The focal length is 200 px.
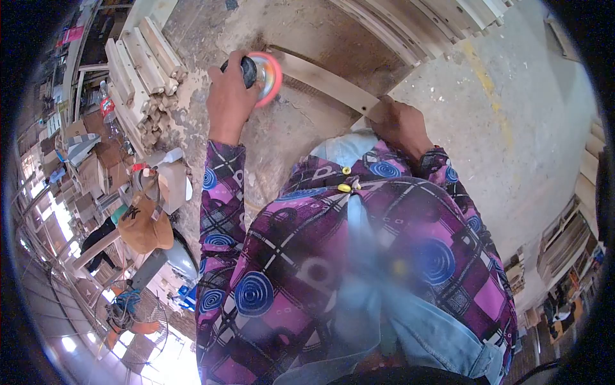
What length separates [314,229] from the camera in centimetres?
16.3

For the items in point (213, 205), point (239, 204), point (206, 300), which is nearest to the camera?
point (206, 300)

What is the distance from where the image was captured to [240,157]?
0.924 feet

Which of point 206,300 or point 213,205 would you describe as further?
point 213,205

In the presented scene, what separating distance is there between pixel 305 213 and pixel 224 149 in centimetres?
15.4

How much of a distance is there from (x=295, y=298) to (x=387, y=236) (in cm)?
8.7

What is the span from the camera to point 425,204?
0.510 feet

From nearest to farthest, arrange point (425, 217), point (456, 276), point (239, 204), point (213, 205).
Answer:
point (456, 276) → point (425, 217) → point (213, 205) → point (239, 204)

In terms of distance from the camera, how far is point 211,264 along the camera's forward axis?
256 millimetres

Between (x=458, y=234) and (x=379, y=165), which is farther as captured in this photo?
(x=379, y=165)

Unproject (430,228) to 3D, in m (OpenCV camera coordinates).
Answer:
(0.100, 0.027, 0.142)

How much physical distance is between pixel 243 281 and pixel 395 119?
320 millimetres

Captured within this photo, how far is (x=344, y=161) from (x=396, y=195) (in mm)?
136

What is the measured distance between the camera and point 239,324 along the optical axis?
0.135 metres

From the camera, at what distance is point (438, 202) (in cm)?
15.6

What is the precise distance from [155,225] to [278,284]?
63.0 centimetres

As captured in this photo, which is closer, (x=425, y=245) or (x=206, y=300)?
(x=425, y=245)

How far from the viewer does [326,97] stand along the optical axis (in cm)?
34.6

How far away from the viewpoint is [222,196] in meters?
0.264

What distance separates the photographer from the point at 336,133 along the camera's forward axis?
378 mm

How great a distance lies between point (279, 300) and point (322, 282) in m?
0.039

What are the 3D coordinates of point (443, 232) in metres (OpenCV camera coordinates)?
(0.113, 0.031, 0.139)

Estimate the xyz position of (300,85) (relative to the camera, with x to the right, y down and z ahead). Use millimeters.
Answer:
(-23, -221, 347)
